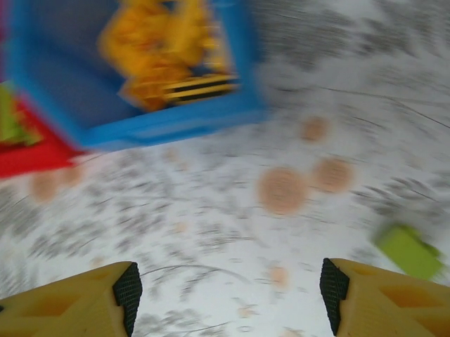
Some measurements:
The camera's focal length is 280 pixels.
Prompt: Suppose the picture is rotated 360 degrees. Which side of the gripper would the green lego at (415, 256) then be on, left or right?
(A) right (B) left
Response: A

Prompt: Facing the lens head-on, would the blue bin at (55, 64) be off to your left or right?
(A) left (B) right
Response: B

